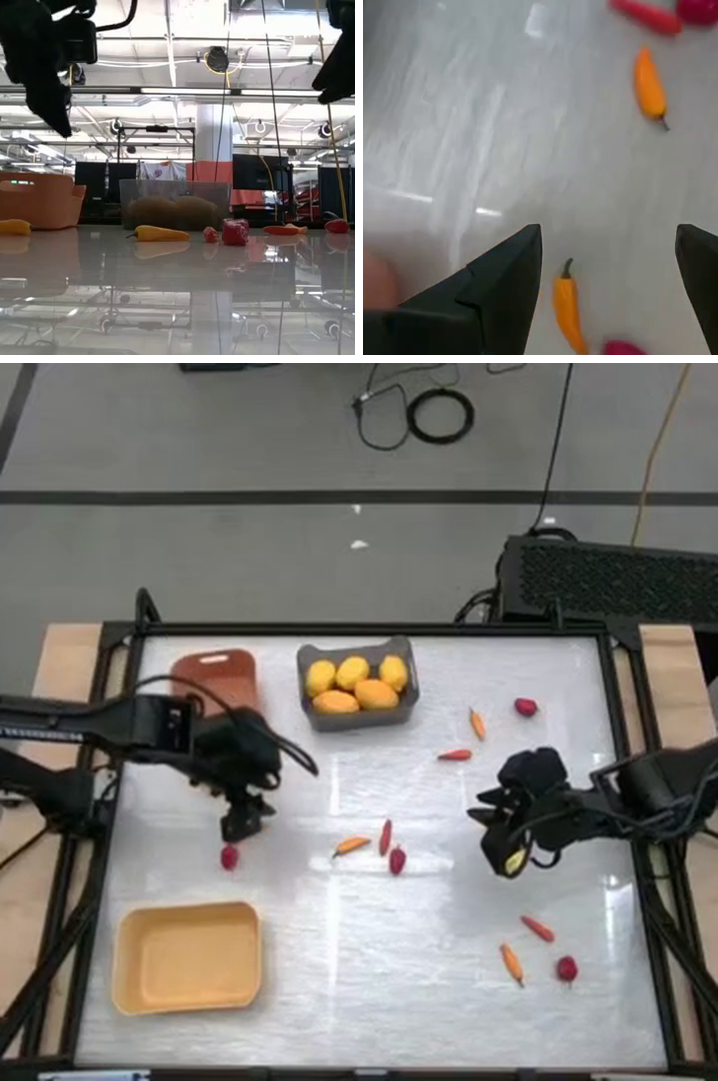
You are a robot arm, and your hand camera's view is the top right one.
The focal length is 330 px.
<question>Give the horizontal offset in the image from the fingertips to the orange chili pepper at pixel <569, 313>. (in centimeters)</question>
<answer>1.7 to the left</answer>
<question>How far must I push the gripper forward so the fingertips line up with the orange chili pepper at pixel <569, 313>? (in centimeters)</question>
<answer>7.4</answer>
